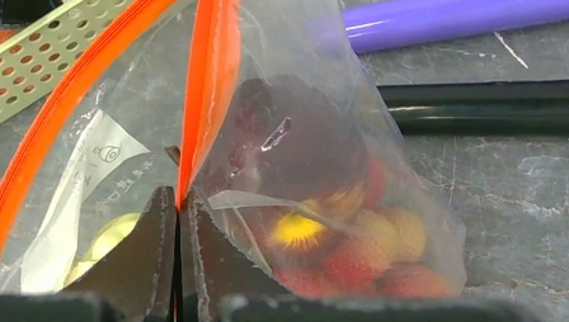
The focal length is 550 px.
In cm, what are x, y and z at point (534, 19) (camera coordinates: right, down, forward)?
(15.2, -8.9, 36.9)

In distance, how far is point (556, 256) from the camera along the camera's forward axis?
348 millimetres

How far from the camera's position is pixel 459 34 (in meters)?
0.374

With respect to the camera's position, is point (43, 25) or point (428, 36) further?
point (428, 36)

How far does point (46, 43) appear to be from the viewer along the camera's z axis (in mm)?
335

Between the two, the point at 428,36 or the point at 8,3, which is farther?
the point at 428,36

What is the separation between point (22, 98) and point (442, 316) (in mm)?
396

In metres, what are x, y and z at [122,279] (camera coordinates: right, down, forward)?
(-0.025, 0.018, 0.082)

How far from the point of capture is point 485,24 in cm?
36.7

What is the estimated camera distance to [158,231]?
10.6 centimetres

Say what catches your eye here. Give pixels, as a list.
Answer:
- clear zip-top bag (335, 83)

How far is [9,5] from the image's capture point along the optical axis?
30.7cm

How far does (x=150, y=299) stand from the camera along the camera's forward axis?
0.075 meters

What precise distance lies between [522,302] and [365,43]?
0.178 metres

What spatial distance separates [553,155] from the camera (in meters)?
0.366

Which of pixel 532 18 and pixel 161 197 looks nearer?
pixel 161 197

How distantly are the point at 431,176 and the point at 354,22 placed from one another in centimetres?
11.0

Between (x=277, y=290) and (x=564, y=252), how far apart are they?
1.024 feet
